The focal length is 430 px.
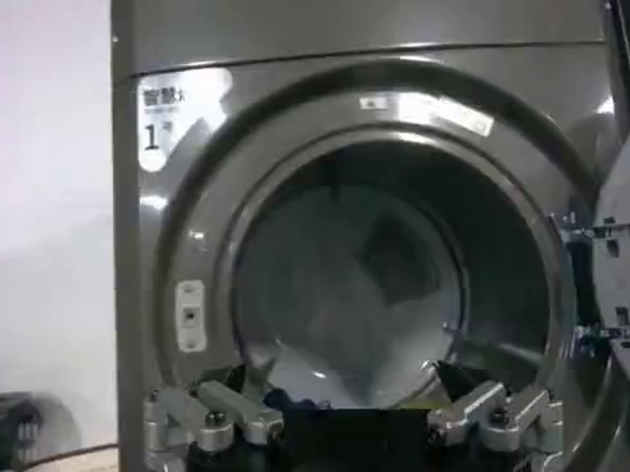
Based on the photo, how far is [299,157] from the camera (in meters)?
0.148

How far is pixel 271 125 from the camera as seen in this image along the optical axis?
14.8 cm

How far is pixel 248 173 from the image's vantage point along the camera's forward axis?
14.7 centimetres

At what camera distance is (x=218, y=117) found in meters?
0.143

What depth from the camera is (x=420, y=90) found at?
151 mm

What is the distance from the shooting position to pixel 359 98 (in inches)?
5.91

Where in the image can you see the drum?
(350, 302)
